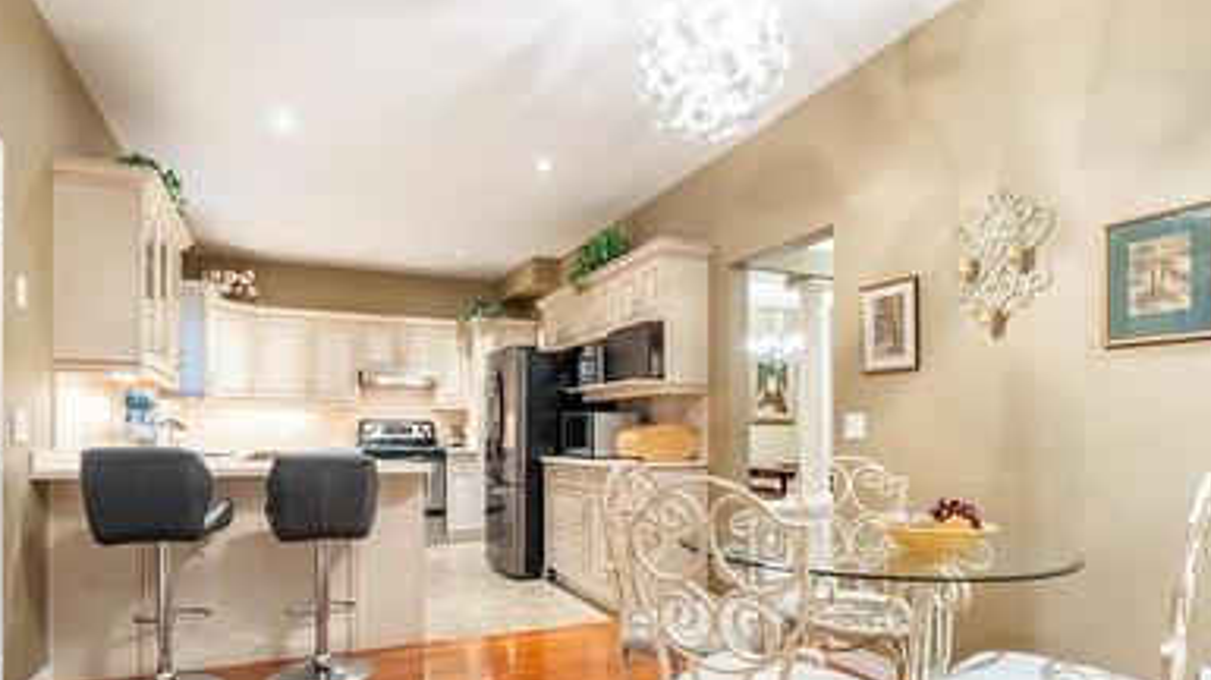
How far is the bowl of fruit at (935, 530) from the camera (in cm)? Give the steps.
Edge pixels: (895, 548), (981, 512)
True size ≈ 24.5 cm
Apparent size = √((981 - 895)² + (548 - 512)²) = 93 px
Focal length ≈ 660 px
Depth = focal length × true size / apparent size = 660 × 24.5 / 93 = 173.9 cm
